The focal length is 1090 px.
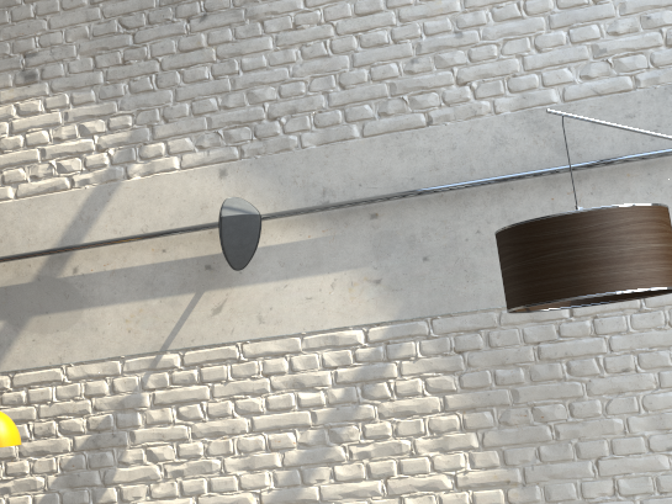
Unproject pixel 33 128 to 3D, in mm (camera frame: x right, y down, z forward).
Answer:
(-1398, -571, 4934)

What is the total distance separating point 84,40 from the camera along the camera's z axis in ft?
16.2

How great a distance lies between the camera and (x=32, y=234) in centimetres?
488

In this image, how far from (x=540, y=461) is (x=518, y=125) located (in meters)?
1.34

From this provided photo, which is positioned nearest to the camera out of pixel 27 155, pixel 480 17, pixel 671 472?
pixel 671 472

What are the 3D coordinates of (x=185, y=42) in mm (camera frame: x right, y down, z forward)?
(-674, -942, 4836)

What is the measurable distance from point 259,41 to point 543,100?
124cm

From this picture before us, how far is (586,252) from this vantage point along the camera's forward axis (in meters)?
3.46

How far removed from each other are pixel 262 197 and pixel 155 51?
850 millimetres

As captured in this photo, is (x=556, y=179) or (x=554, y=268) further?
(x=556, y=179)

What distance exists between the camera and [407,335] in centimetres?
453

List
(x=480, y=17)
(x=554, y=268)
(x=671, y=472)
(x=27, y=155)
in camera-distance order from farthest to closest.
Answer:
1. (x=27, y=155)
2. (x=480, y=17)
3. (x=671, y=472)
4. (x=554, y=268)

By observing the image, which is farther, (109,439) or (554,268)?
(109,439)

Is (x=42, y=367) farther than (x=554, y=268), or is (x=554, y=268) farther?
(x=42, y=367)

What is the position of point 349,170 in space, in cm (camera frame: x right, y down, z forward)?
(6, -35, 464)

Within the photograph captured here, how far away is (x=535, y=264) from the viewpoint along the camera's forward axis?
354 centimetres

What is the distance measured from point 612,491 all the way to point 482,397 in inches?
23.1

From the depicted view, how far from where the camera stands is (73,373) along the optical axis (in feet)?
15.7

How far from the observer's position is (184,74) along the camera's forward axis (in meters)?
4.82

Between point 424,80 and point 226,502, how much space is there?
196 cm

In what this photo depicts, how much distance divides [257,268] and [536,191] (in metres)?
1.20

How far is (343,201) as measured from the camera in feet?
15.0

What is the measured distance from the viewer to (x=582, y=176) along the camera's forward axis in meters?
4.47
